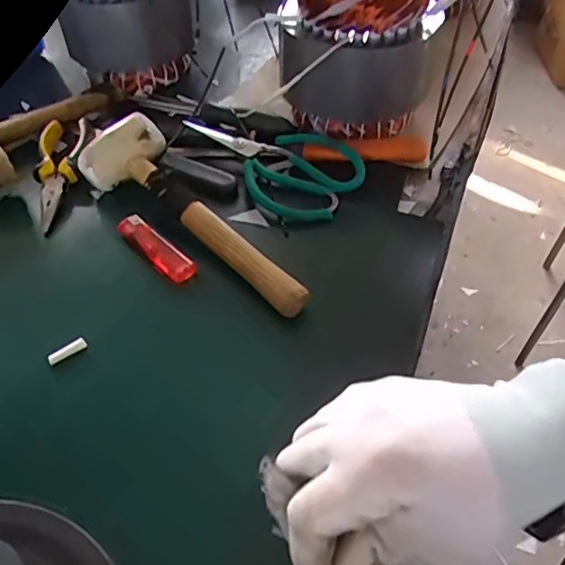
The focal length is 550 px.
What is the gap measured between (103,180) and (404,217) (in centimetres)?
26.6

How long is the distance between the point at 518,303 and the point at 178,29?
3.822ft

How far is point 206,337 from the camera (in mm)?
408

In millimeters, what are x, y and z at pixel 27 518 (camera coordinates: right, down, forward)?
(-140, 130, 305)

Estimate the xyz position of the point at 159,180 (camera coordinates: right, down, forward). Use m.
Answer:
(-0.106, -0.087, 0.474)

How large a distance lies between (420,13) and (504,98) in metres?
1.78

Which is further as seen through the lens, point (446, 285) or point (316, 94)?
point (446, 285)

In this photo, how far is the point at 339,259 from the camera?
1.472 feet

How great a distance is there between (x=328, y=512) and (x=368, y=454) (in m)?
0.03

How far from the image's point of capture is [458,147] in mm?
554

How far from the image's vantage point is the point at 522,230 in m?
1.62

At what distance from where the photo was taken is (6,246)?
0.47 metres

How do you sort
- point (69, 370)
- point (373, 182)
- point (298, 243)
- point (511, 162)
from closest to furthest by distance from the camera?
point (69, 370) → point (298, 243) → point (373, 182) → point (511, 162)

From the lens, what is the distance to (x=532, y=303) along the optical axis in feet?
4.83

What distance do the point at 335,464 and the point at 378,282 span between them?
225mm

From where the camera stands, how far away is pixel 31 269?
0.45 metres

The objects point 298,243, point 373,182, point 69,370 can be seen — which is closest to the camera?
point 69,370

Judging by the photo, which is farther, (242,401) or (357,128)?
(357,128)

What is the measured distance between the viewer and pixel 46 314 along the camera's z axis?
417 millimetres

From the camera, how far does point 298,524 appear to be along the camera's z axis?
230mm

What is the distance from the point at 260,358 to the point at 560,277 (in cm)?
138.1

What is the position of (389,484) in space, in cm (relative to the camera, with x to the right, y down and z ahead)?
(4.3, 8.2, 22.4)

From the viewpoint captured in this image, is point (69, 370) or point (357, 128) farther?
point (357, 128)
